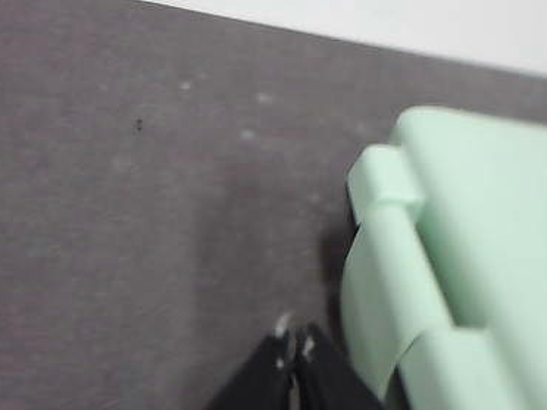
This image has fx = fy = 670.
Q: how far away is the spot at pixel (x=371, y=59) from the camera in this shot
Measure in millimetres. Tell me briefly.
A: Somewhere near 679 mm.
Q: If I'm looking through this camera, how far away is the spot at pixel (x=166, y=59)? Measure in millimetres. Tell me briefly.
A: Maybe 561 mm.
Q: Identify the one closer to the camera: the spot at pixel (x=337, y=307) or the spot at pixel (x=127, y=375). Answer in a sentence.
A: That's the spot at pixel (x=127, y=375).
Q: Please report the distance between the lens and the spot at pixel (x=299, y=262). Measure in millimetres. Answer in a sentence.
A: That's 363 mm.
Q: Find the distance between the spot at pixel (x=469, y=55) and the camera. Measure in millimetres. Answer in a sentence.
A: I'd say 740 mm.
